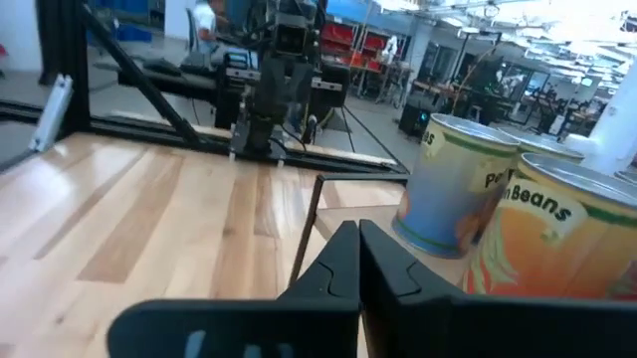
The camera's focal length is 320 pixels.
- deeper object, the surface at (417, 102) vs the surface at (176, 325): surface at (417, 102)
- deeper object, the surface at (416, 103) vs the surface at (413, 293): surface at (416, 103)
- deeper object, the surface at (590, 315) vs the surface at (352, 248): surface at (352, 248)
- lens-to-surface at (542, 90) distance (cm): 446.8
